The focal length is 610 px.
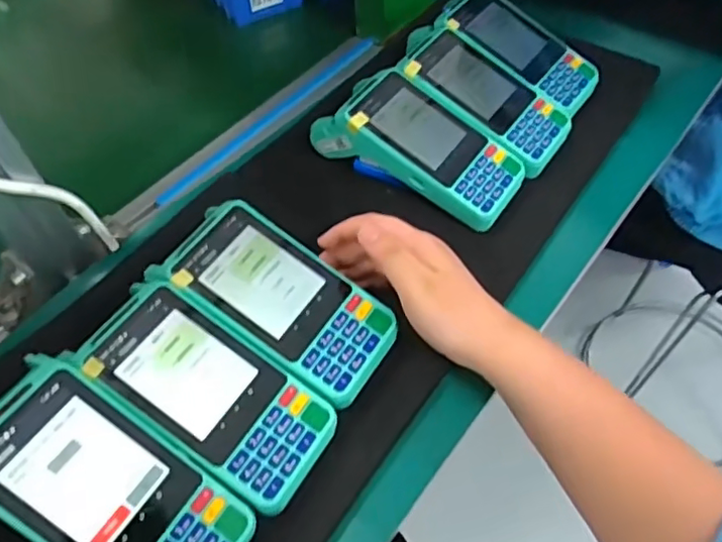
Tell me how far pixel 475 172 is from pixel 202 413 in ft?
0.906

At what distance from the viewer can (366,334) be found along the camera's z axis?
15.63 inches

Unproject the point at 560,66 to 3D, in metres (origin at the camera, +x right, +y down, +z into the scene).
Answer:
(0.186, -0.190, 0.560)

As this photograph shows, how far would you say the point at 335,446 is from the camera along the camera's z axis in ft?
1.289

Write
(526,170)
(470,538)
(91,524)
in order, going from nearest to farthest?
(91,524) → (526,170) → (470,538)

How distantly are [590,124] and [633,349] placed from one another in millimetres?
956

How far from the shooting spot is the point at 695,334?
1.412 meters

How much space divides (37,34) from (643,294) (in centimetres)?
119.3

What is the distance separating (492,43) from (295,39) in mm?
288

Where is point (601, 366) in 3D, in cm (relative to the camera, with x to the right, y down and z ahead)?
(56.8, 22.7, 142.5)

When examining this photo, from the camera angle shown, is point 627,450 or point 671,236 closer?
point 627,450

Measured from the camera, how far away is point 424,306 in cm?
37.0

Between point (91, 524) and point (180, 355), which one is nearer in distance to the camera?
point (91, 524)

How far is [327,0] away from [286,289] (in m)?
0.469

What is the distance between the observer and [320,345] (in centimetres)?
38.9

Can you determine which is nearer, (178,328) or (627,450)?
(627,450)

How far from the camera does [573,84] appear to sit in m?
0.554

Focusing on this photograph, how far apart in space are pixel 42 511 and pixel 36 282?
0.635 feet

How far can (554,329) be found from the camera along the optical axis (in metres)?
1.410

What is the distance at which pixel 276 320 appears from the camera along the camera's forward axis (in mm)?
391

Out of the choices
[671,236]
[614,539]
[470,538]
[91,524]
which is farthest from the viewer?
[671,236]

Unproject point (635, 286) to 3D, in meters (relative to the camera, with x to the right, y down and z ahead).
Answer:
(0.593, 0.033, 1.303)

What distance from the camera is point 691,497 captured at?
32.4 centimetres
